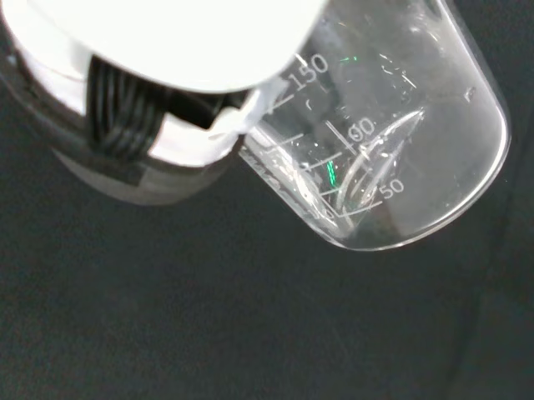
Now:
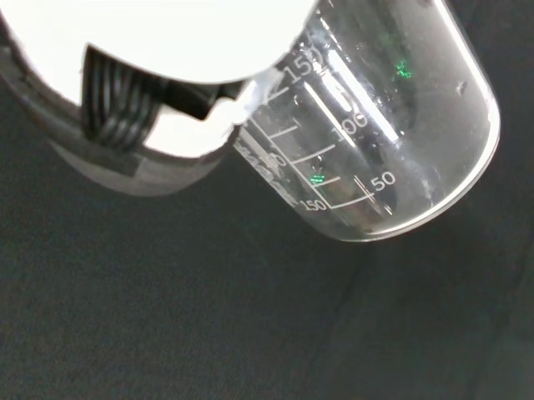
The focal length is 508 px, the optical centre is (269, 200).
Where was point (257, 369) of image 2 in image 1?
out of view
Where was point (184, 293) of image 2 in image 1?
[246, 354]
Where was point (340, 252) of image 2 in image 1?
[437, 309]
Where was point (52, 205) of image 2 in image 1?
[97, 253]
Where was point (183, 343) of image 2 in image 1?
out of view
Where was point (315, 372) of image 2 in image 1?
out of view
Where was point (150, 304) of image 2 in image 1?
[207, 366]
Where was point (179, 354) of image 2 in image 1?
out of view
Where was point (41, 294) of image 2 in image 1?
[87, 350]
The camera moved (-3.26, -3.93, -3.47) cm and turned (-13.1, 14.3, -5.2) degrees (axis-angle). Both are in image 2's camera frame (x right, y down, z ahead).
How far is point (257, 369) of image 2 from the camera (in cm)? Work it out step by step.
Same point in image 1: out of view, so can't triangulate
Estimated depth ≈ 33.2 cm
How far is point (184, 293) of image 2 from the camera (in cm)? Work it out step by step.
Same point in image 1: (246, 354)
Lens distortion: small
Corrected for the turn = (246, 354) rotated by (13.1, -14.3, 5.2) degrees = (109, 229)
Parallax in x = 109 − 184 = -75 px
Pixels from centre = 109 − 269 = -160 px
Depth = (focal length × move right − pixels from centre × move ahead) / parallax = (508 × (-3.26) − (-160) × (-3.47)) / (-75) = (-1656.08 − 555.2) / (-75) = -2211.28 / (-75) = 29.5 cm
